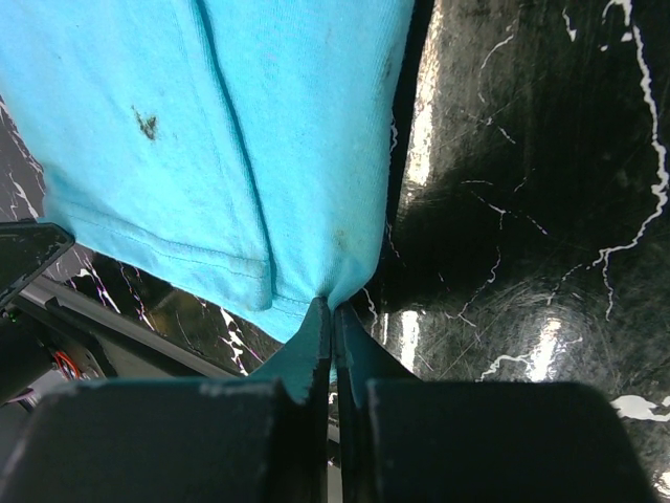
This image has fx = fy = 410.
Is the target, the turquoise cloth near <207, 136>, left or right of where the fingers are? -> I'd say left.
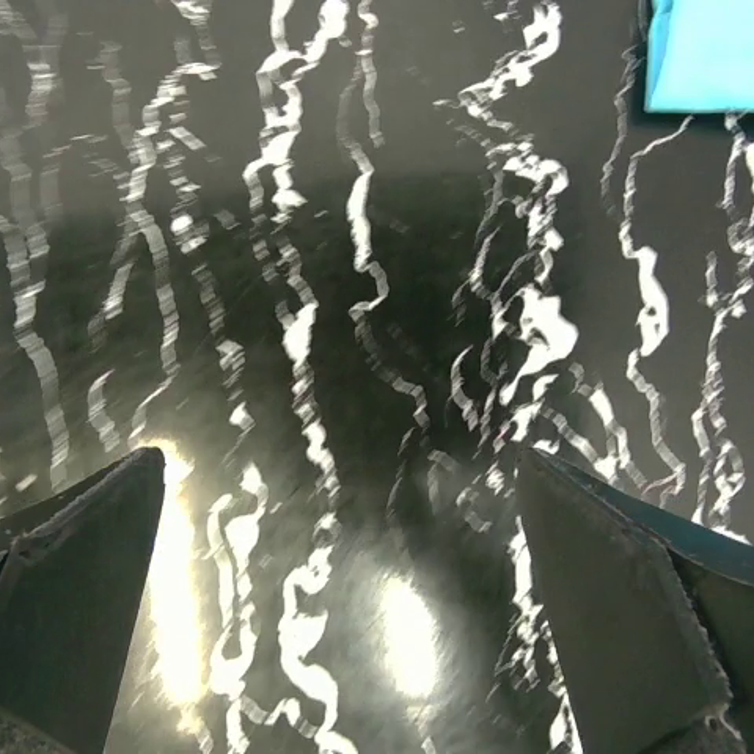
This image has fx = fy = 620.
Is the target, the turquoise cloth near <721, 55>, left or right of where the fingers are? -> I'd say right.
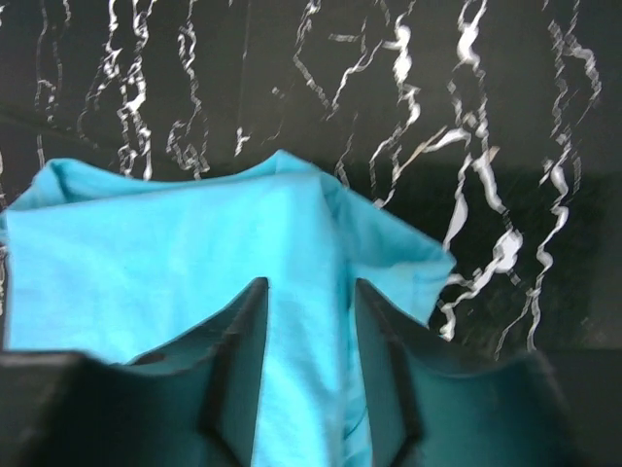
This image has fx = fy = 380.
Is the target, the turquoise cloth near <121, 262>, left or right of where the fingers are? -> I'd say left.
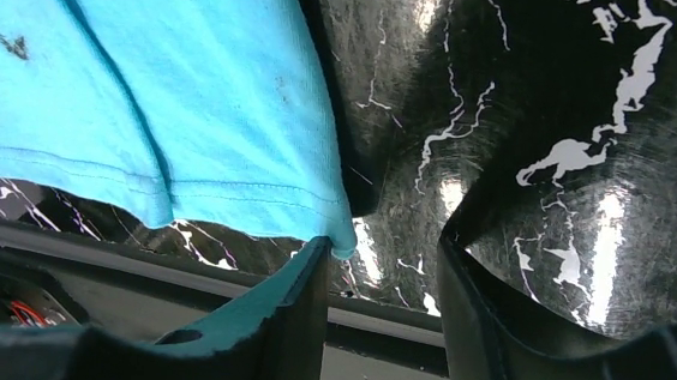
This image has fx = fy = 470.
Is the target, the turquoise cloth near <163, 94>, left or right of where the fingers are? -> I'd say left.
